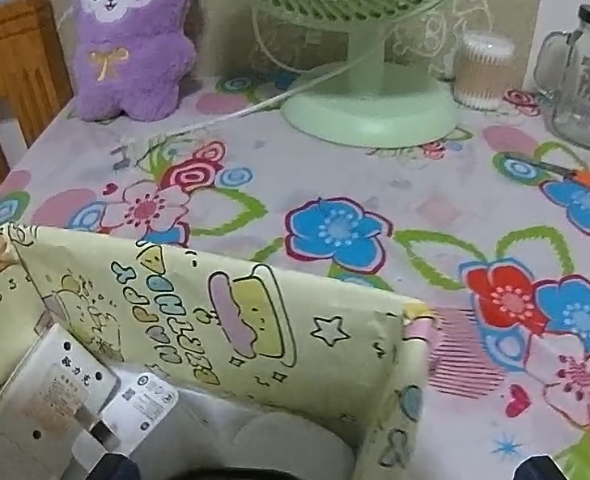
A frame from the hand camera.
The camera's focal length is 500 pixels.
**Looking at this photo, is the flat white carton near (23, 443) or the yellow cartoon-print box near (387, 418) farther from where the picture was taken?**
The flat white carton.

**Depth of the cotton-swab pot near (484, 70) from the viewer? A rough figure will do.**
47 cm.

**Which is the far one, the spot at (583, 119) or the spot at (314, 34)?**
The spot at (314, 34).

